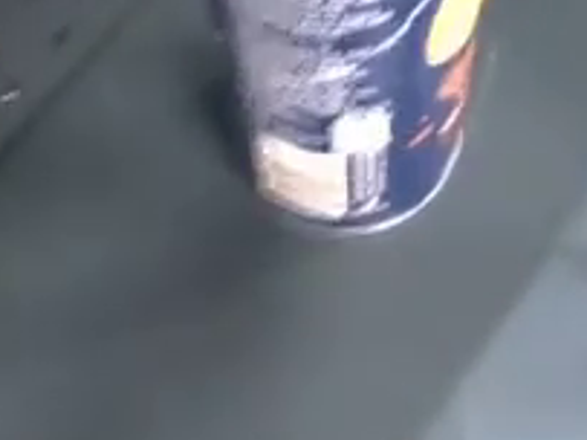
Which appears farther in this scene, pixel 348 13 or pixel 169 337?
pixel 169 337

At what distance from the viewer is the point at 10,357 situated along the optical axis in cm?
26.5

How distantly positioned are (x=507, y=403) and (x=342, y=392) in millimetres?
43

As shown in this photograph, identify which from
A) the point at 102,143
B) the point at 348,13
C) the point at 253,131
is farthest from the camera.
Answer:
the point at 102,143

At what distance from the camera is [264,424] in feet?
0.829

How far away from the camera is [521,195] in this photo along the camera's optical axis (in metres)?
0.280

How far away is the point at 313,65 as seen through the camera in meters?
0.199

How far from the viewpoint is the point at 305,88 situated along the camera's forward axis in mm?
208

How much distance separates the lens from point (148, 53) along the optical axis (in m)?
0.308

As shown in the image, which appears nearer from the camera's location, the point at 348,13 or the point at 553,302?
the point at 348,13

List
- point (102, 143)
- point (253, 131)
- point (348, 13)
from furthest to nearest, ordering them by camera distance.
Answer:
1. point (102, 143)
2. point (253, 131)
3. point (348, 13)

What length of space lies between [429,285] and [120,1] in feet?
0.440

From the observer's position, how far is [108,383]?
260 millimetres

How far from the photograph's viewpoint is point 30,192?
0.951 feet

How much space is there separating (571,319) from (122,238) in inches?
5.09

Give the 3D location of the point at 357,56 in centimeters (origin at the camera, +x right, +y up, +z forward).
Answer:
(1.2, 3.3, 19.8)

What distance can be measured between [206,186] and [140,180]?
0.021m

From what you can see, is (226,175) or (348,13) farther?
(226,175)

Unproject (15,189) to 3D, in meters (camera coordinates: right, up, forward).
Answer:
(-0.087, 0.009, 0.290)

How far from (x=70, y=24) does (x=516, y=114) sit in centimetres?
13.7

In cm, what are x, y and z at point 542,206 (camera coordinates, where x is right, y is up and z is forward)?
(7.0, 0.3, 27.8)

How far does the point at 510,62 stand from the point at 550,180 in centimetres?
4.1

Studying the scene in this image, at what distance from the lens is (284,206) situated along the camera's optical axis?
0.270 metres
